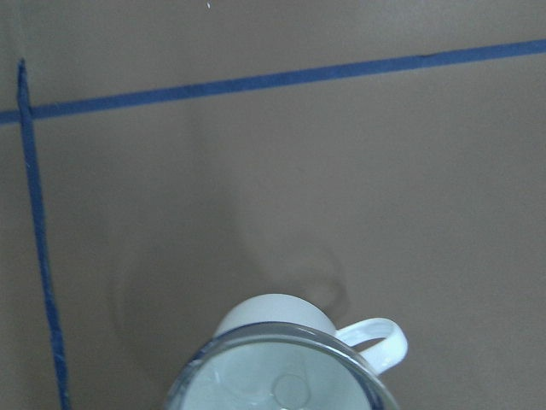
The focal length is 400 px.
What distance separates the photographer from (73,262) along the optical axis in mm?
298

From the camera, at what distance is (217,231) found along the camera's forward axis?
294 millimetres

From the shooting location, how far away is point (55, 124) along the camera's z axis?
0.297 metres

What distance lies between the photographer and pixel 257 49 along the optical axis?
29.2 cm

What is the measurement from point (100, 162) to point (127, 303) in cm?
10.7

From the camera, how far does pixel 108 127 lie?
296 millimetres

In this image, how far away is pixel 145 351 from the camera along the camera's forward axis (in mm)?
297

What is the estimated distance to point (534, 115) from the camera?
0.286 meters

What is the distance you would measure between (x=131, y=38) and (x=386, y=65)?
0.189 m

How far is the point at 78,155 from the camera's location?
29.7 centimetres

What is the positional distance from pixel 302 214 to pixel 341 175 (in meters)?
0.041

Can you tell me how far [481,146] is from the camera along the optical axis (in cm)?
28.8

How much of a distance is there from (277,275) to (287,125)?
11.1cm

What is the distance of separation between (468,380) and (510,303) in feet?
0.211

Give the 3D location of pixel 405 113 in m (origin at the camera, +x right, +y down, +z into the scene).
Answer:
(0.097, -0.068, 0.289)

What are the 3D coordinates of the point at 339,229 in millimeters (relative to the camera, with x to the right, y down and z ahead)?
(49, 17, 292)

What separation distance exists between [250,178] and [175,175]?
5.6 cm

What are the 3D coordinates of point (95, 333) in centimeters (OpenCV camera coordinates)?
(-13.3, 9.5, 29.8)
